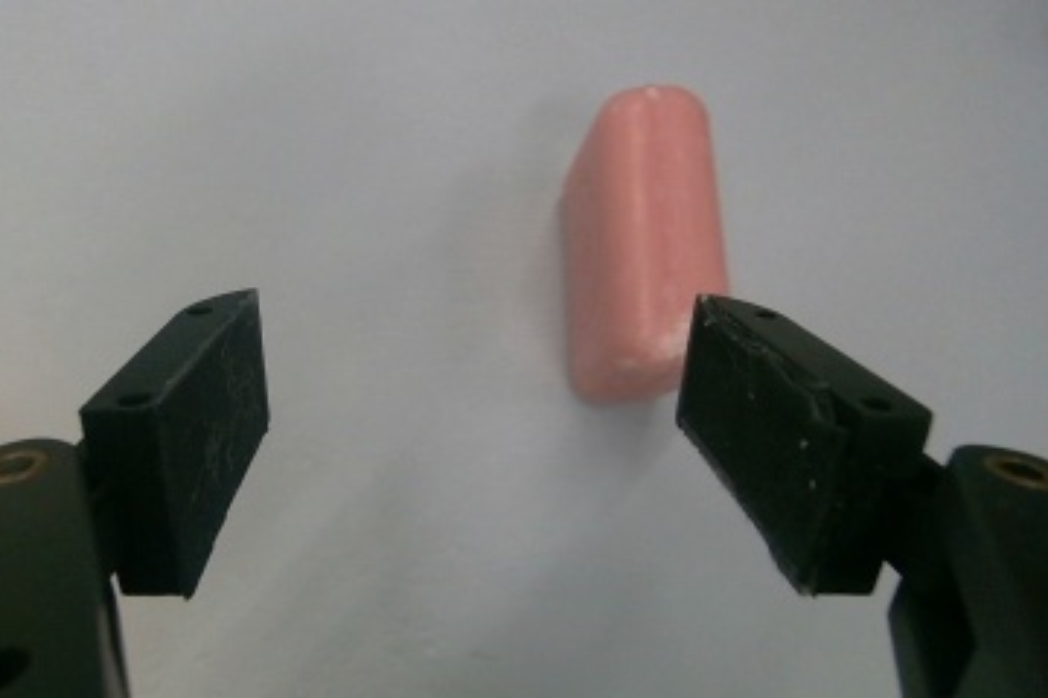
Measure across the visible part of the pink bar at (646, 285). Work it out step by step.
True size ≈ 8.0 cm
Edge pixels: (635, 91), (653, 396)
Apparent size = √((653 - 635)² + (396 - 91)²) = 306 px
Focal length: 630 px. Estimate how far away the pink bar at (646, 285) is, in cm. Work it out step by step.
Distance = focal length · true size / apparent size = 630 · 8.0 / 306 = 16.5 cm
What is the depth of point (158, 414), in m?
0.072
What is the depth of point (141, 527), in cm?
7.6
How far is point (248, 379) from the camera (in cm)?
10.1
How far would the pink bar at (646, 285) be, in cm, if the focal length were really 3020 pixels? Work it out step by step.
Distance = focal length · true size / apparent size = 3020 · 8.0 / 306 = 79.0 cm
